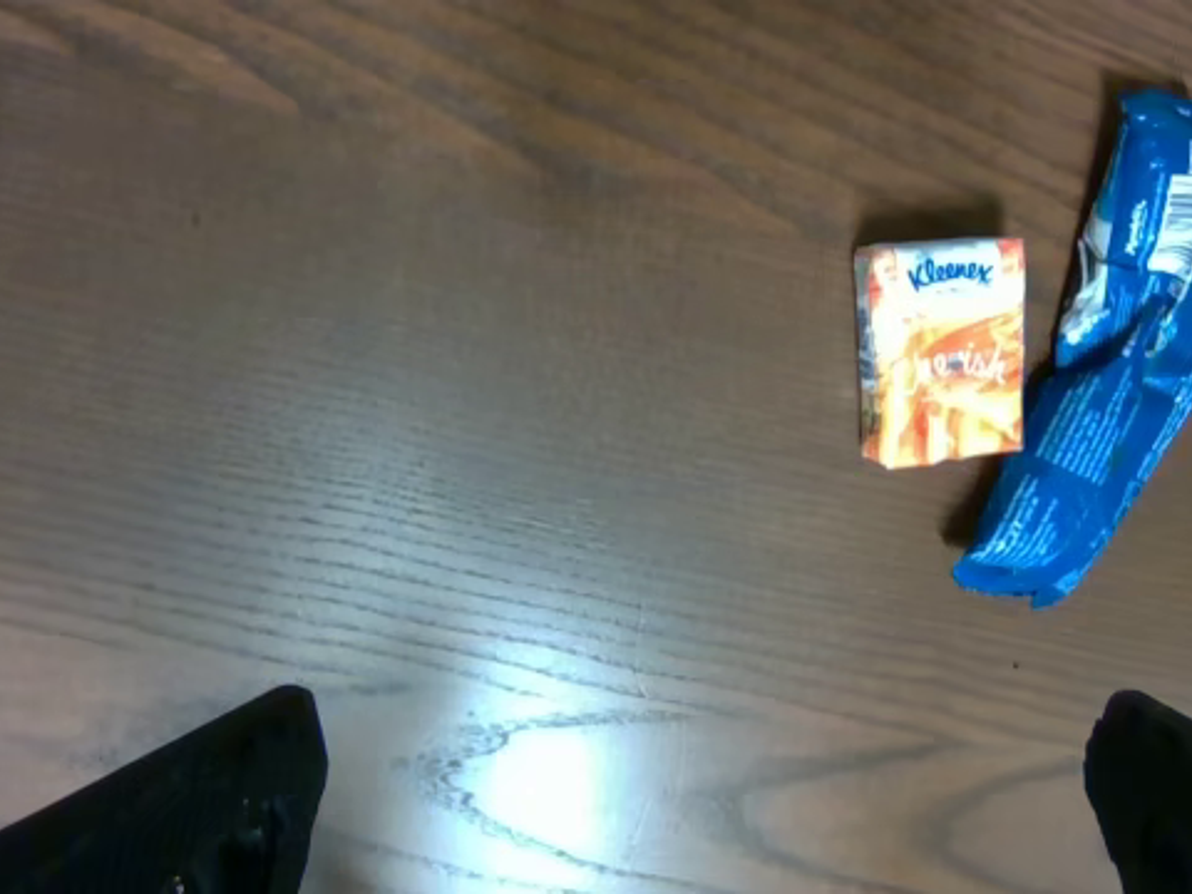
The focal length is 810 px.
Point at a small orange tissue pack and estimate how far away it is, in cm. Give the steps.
Pixel: (939, 289)
Edges: (938, 242), (947, 458)
Span in the image = sqrt((947 - 938)**2 + (458 - 242)**2) = 216 px
Real span ~ 7.2 cm
Depth = focal length * real span / span in the image = 810 * 7.2 / 216 = 27.0 cm
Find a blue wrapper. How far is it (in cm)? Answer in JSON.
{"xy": [1160, 237], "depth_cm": 27.3}
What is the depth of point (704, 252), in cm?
27.2
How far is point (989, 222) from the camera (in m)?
0.290
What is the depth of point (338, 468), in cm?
26.4
